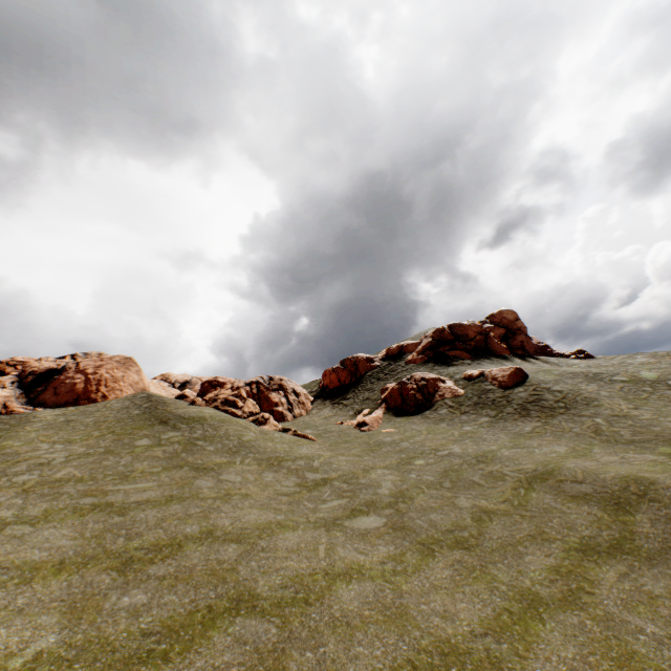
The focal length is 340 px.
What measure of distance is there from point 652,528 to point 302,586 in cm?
1064

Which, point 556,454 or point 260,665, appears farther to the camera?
point 556,454

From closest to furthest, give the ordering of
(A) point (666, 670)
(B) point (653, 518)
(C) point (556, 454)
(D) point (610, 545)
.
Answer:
(A) point (666, 670) < (D) point (610, 545) < (B) point (653, 518) < (C) point (556, 454)

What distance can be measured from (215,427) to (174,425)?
2.57 m

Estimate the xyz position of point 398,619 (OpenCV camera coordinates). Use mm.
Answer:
(1452, 6492, 7680)

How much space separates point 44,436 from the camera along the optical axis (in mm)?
19578

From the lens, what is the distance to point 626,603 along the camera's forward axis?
7.89 metres

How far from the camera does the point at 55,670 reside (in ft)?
19.9

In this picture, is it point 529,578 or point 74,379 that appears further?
point 74,379

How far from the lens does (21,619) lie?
706cm

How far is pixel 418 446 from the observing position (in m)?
20.9

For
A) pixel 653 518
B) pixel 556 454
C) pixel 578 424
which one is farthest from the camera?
pixel 578 424

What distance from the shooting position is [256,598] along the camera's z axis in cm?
809

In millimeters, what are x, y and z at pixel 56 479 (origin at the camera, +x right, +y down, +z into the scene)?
(-11659, 6016, 14000)

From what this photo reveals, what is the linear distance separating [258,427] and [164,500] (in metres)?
11.3

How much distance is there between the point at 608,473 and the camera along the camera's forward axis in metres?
13.4

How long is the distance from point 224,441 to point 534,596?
53.0 ft

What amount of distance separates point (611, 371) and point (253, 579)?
3152cm

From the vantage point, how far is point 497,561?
387 inches

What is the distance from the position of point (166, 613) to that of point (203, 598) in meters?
0.82

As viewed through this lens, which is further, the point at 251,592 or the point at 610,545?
the point at 610,545

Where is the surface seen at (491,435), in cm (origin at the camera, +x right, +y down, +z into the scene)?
(967, 622, 2084)

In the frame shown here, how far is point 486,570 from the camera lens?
9.48 metres
